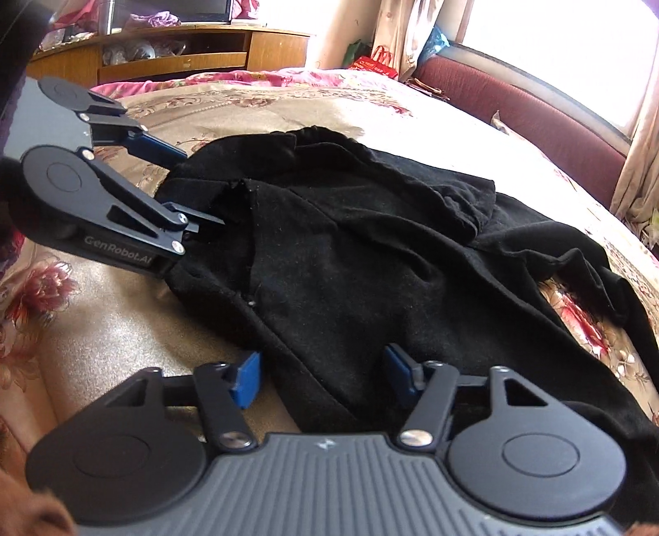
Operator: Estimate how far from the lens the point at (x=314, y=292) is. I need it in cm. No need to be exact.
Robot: 17 cm
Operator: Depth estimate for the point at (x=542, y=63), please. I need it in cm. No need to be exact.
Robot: 131 cm
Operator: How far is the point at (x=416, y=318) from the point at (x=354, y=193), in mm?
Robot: 114 mm
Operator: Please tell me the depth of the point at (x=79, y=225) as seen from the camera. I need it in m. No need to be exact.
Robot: 0.08 m
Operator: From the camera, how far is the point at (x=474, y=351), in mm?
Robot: 158 mm
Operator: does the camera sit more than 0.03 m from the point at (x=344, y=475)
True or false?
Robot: true
